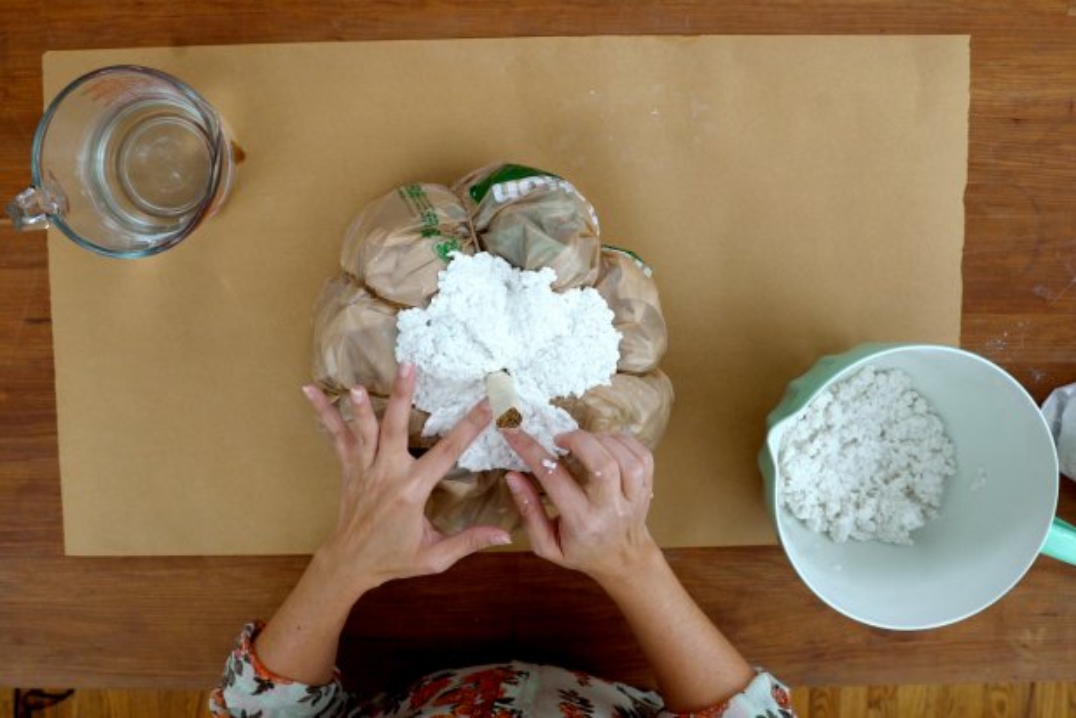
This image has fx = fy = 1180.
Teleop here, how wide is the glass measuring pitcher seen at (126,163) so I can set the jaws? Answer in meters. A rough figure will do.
0.16 m
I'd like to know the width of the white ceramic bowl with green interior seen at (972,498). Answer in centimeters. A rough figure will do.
23 cm
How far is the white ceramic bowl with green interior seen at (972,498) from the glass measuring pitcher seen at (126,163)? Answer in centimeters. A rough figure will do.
75 cm
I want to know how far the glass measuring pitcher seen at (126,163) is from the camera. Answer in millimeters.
978 mm
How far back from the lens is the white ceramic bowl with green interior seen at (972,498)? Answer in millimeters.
958 mm
